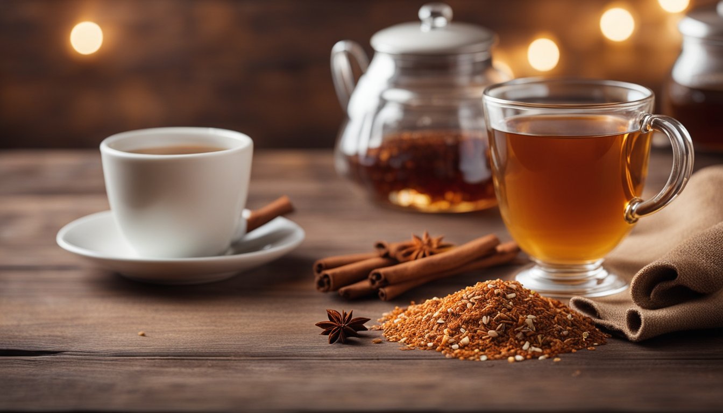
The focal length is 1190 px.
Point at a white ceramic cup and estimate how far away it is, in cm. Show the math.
Location: (178, 190)
Edge pixels: (106, 182), (245, 197)
Span in the image = √((245 - 106)² + (197 - 182)²) = 140 px
True span ≈ 7.4 cm
Depth = focal length × true span / span in the image = 1190 × 7.4 / 140 = 62.9 cm
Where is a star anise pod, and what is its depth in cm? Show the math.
Location: (342, 325)
Edge pixels: (316, 325), (370, 319)
Span in the image = √((370 - 316)² + (325 - 319)²) = 54 px
True span ≈ 2.6 cm
Depth = focal length × true span / span in the image = 1190 × 2.6 / 54 = 57.3 cm
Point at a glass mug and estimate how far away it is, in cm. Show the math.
Location: (577, 173)
Edge pixels: (571, 295), (581, 80)
Span in the image = √((581 - 571)² + (295 - 80)²) = 215 px
True span ≈ 11.0 cm
Depth = focal length × true span / span in the image = 1190 × 11.0 / 215 = 60.9 cm
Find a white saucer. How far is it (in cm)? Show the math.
Location: (175, 271)
Edge pixels: (58, 243), (292, 249)
Span in the image = √((292 - 58)² + (249 - 243)²) = 234 px
True span ≈ 12.6 cm
Depth = focal length × true span / span in the image = 1190 × 12.6 / 234 = 64.1 cm
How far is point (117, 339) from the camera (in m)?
0.56
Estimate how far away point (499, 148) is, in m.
0.62
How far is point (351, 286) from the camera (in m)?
0.61
